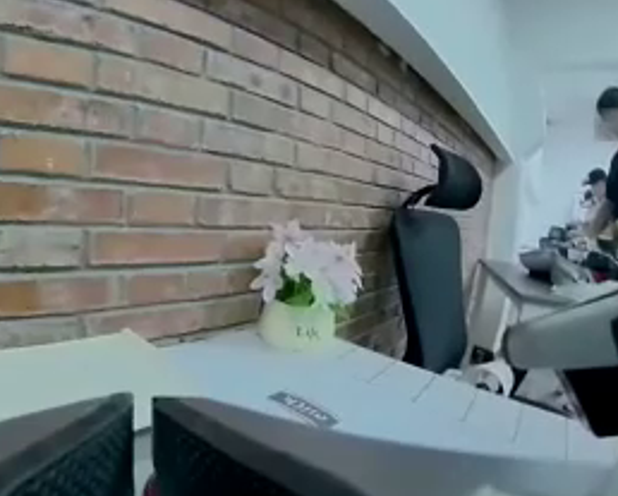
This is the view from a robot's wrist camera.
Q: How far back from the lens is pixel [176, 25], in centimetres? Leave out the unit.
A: 45.3
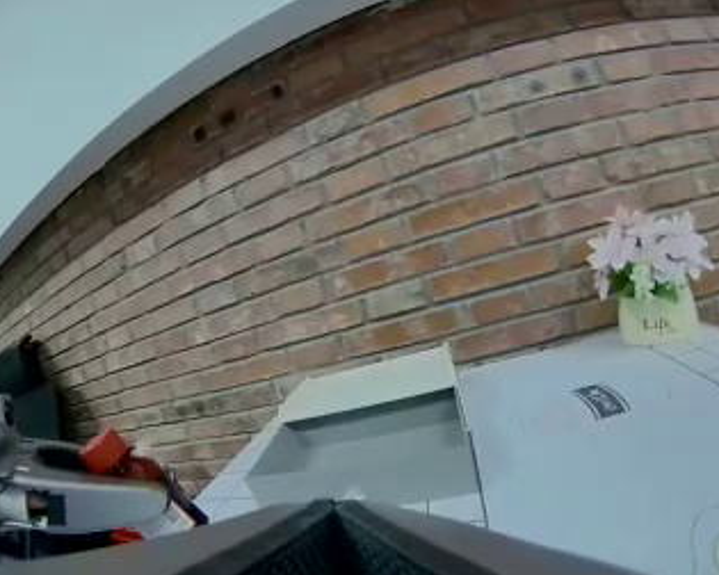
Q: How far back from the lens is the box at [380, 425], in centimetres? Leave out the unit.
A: 43.2
